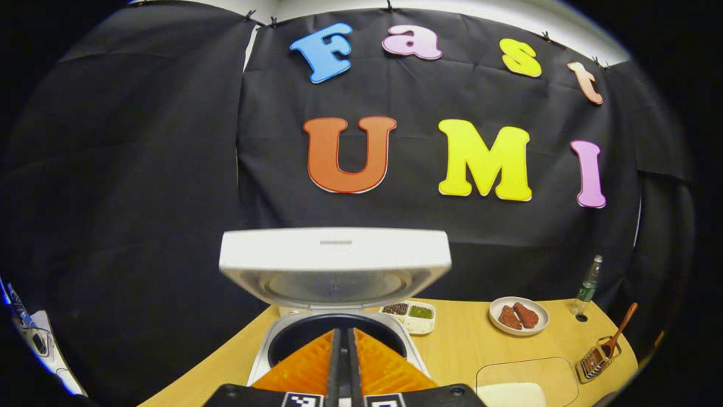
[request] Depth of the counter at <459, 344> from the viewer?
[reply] Approx. 41.4 centimetres
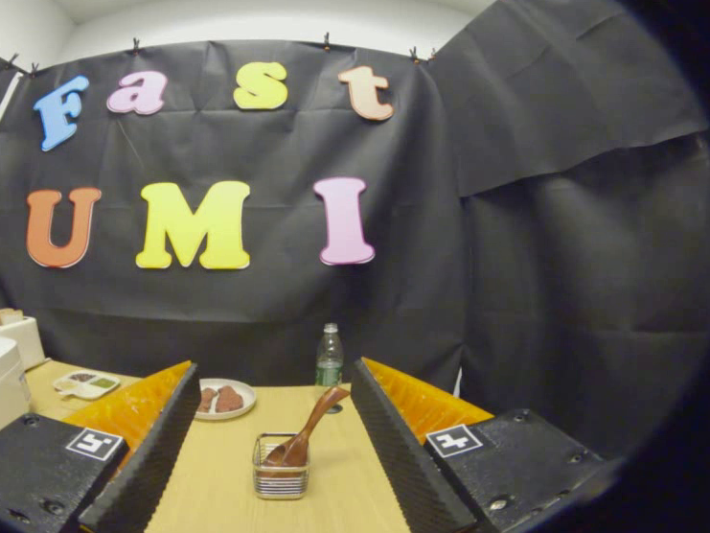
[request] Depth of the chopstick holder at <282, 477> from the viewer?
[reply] Approx. 30.0 centimetres
